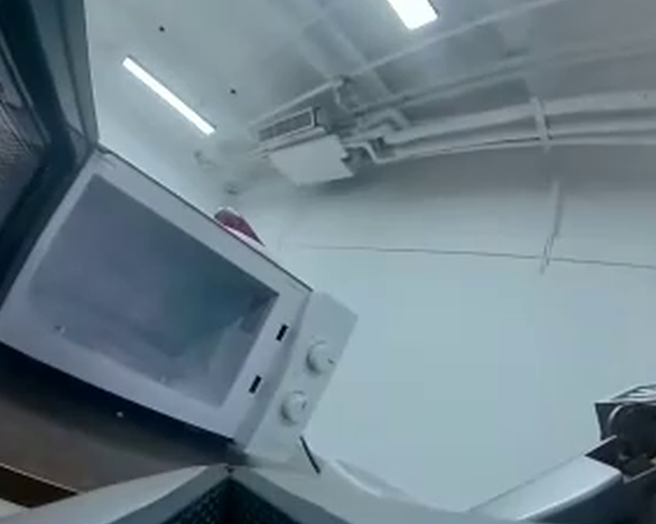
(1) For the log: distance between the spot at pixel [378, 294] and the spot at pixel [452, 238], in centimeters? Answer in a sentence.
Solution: Measured in 3D, the distance from the spot at pixel [378, 294] to the spot at pixel [452, 238] is 67 cm.
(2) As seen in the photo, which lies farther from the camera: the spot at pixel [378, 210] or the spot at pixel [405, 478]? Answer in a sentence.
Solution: Of the spot at pixel [378, 210] and the spot at pixel [405, 478], the one sitting further away is the spot at pixel [378, 210].
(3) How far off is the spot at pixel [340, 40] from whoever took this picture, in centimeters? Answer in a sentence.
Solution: Looking through the camera, the spot at pixel [340, 40] is about 269 cm away.
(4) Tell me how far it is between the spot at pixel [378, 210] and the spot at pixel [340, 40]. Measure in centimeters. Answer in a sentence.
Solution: Measured in 3D, the distance from the spot at pixel [378, 210] to the spot at pixel [340, 40] is 145 cm.
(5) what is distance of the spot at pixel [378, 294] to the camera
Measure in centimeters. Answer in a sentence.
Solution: The estimated depth of the spot at pixel [378, 294] from the camera is 267 cm.
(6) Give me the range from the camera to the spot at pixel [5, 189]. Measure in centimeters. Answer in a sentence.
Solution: From the lens, the spot at pixel [5, 189] is about 18 cm away.
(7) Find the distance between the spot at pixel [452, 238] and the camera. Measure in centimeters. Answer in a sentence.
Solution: From the viewpoint of this photo, the spot at pixel [452, 238] is 257 cm away.
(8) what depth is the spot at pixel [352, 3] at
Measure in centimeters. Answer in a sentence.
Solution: The range from the camera to the spot at pixel [352, 3] is 240 cm.
